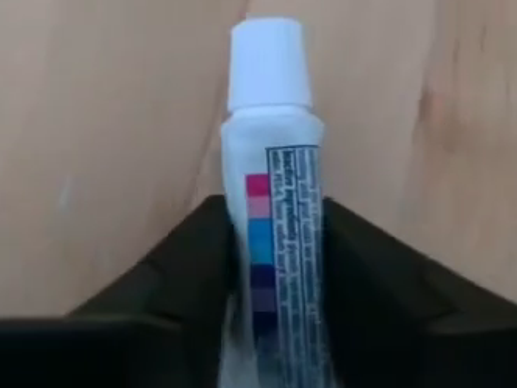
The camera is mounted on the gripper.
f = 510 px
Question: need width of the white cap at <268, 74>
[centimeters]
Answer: 1.4 cm

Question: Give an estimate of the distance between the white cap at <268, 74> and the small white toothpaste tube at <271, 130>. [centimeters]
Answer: 1.0 cm

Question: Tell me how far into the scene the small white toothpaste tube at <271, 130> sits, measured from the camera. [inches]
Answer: 3.4 in

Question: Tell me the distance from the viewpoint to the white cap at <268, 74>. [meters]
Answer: 0.090 m

